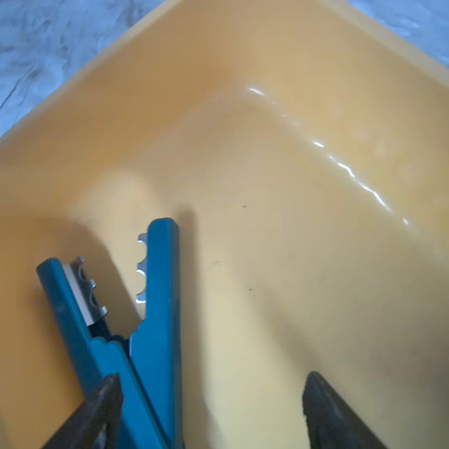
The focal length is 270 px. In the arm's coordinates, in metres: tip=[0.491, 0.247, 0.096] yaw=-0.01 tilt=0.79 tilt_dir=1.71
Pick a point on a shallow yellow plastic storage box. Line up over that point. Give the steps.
Shallow yellow plastic storage box: at (290, 61)
Where the gripper would land: (231, 364)
Error right in the picture ≈ 0.041 m
Error up in the picture ≈ 0.165 m
Picture right, in the arm's axes = (cos(yaw), sin(yaw)) = (cos(-0.01), sin(-0.01)) = (1.000, -0.010)
Picture up, in the arm's axes = (-sin(yaw), cos(yaw)) = (0.010, 1.000)
Move = error right × picture right + error up × picture up = 0.041 × (1.000, -0.010) + 0.165 × (0.010, 1.000) = (0.043, 0.165) m
Goal = tip + move = (0.491, 0.247) + (0.043, 0.165) = (0.534, 0.412) m
Length of the move = √(0.043² + 0.165²) = 0.171 m
Lined up already (within 0.02 m)? 0.171 ≥ 0.02, so no
